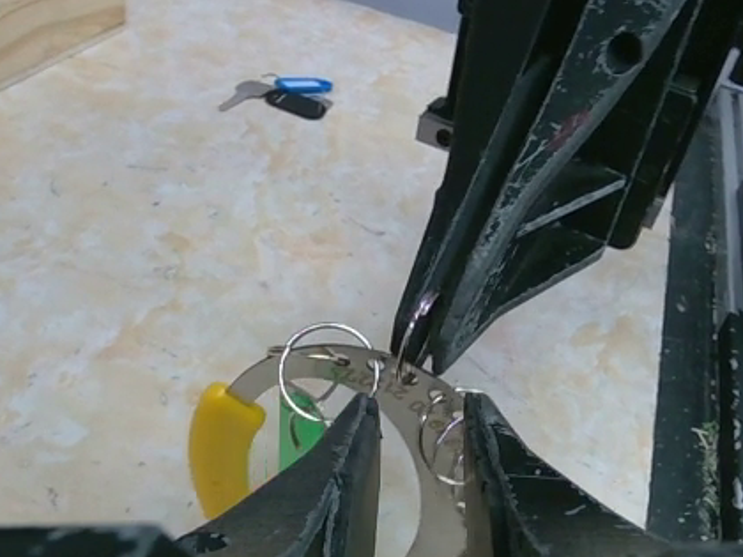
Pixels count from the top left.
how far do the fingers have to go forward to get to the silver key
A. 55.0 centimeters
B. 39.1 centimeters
B. 39.1 centimeters

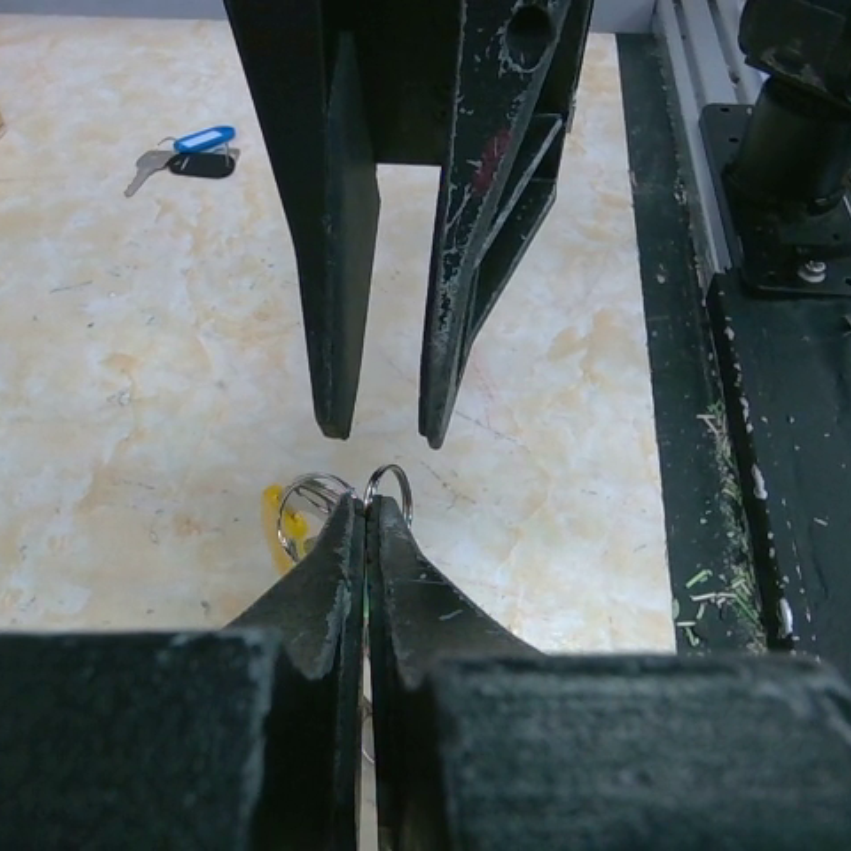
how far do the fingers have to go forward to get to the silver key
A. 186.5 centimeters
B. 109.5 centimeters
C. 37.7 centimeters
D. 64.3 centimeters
C. 37.7 centimeters

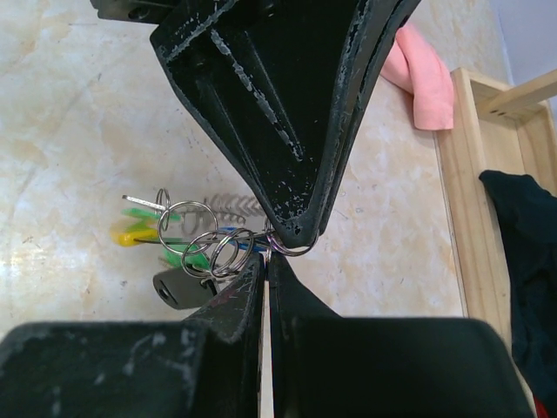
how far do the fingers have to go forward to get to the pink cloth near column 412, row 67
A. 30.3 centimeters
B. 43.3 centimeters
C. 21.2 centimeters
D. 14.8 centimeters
A. 30.3 centimeters

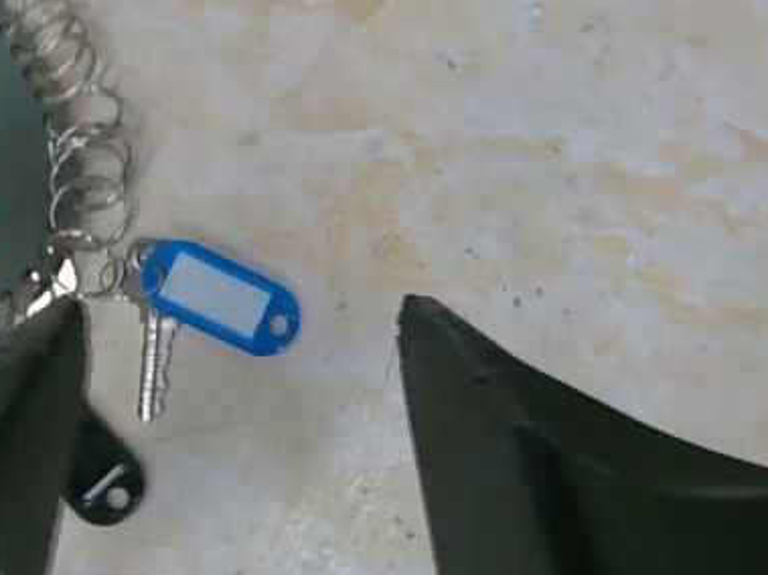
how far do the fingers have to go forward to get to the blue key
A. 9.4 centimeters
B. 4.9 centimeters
B. 4.9 centimeters

